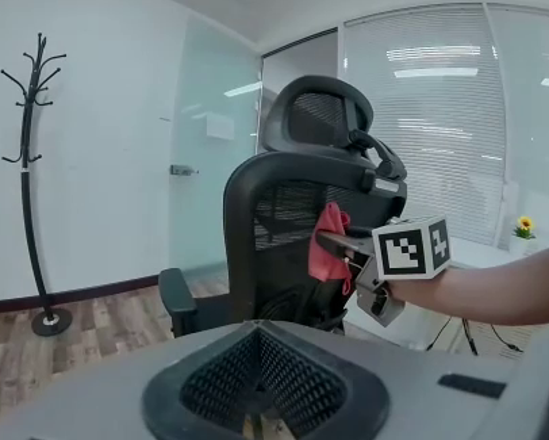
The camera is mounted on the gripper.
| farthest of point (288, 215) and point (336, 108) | Point (336, 108) |
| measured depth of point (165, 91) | 1.294 m |
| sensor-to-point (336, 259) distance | 0.345 m |
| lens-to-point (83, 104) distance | 0.902 m |
